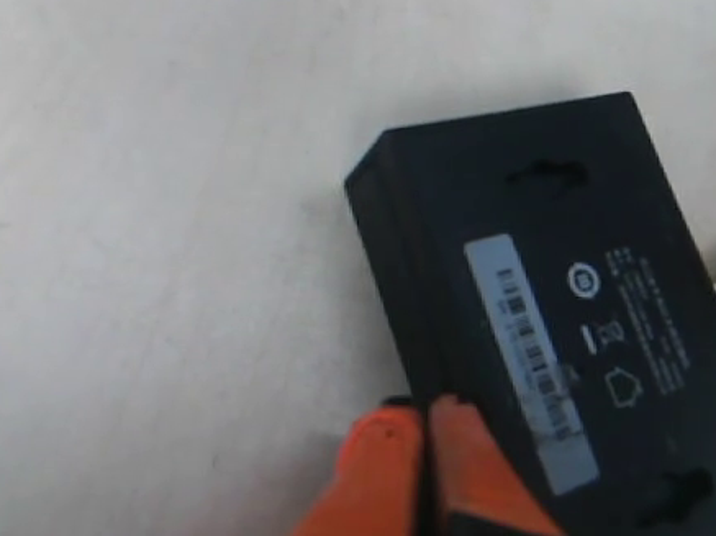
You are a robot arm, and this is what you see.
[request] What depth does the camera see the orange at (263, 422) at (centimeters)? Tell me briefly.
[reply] I'd need a view that shows the orange, and this one doesn't.
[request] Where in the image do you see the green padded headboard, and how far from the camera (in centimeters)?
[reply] There isn't a green padded headboard in this view.
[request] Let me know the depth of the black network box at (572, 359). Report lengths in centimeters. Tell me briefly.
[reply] Looks like 11.6 cm.
